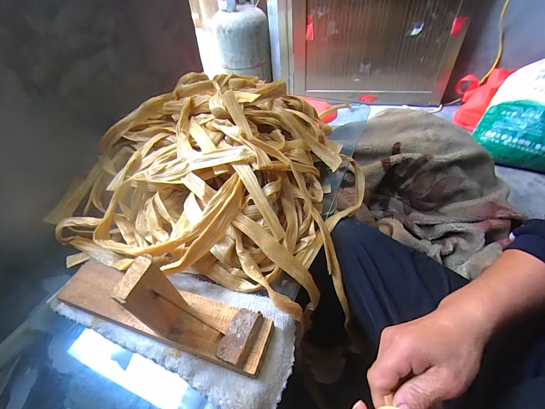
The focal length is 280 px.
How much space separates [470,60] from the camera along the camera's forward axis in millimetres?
1524

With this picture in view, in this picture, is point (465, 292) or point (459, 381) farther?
point (465, 292)

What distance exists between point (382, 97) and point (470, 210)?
1.162 metres

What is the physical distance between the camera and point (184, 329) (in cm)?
31.7

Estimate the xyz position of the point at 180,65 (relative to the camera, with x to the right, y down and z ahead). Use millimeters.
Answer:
(-231, -349, 699)

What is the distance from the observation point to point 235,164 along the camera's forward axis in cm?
39.0

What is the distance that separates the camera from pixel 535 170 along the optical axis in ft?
3.853

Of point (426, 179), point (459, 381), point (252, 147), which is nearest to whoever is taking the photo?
point (459, 381)

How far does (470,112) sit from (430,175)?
3.271ft

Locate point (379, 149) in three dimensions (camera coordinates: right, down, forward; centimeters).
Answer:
(32.6, -16.8, 84.4)

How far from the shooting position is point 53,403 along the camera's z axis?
29.6 cm

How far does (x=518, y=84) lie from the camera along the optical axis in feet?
3.982

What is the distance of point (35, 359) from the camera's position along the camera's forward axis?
32.7 centimetres

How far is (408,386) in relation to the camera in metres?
0.245

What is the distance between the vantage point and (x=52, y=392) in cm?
30.3

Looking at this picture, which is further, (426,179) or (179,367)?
(426,179)

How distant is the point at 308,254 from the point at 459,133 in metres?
0.693

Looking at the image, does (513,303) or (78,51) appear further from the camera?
(78,51)

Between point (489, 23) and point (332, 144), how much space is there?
1.566m

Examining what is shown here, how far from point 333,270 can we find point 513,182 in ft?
3.914

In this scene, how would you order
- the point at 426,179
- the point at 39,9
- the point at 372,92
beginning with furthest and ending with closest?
the point at 372,92, the point at 426,179, the point at 39,9

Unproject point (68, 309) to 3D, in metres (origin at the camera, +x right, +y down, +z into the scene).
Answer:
(-0.263, 0.135, 0.359)

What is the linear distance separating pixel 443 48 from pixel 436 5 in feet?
0.719
